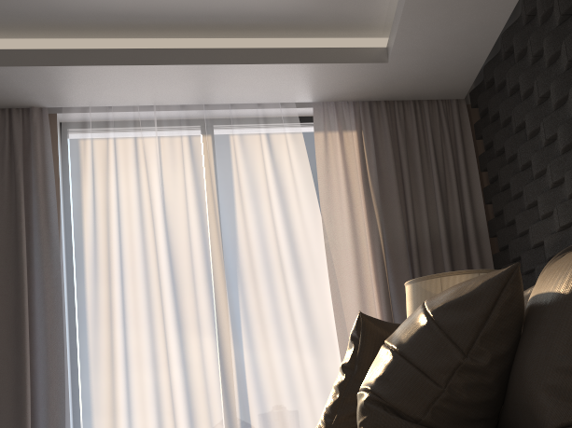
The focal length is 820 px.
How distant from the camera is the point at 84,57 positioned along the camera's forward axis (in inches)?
164

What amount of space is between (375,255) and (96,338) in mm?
1588

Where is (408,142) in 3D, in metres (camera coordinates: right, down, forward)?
(0.74, -0.43, 4.95)

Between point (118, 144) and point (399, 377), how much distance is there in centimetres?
313

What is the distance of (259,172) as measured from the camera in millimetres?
4734

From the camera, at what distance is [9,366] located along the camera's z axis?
4.19 meters

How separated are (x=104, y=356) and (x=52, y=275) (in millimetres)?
504

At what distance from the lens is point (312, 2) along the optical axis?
4.06 m

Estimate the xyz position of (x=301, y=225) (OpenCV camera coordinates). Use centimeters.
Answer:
(9, 7, 471)

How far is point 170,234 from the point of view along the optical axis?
4564 millimetres

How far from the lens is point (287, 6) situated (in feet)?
13.4

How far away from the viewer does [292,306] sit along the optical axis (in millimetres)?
4630

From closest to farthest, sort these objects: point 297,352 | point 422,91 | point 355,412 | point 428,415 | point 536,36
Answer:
1. point 428,415
2. point 355,412
3. point 536,36
4. point 297,352
5. point 422,91

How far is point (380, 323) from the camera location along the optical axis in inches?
88.8

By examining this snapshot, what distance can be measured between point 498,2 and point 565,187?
949 millimetres

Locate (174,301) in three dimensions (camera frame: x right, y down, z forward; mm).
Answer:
(-612, 483, 4543)

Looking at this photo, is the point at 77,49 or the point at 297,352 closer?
the point at 77,49

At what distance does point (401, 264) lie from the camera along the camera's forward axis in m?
4.68

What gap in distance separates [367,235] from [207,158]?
1.02 metres

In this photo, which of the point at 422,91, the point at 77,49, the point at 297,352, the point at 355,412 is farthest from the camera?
the point at 422,91

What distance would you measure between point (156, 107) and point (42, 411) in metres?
1.76

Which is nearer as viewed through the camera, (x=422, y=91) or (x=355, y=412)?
(x=355, y=412)

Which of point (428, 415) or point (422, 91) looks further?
point (422, 91)
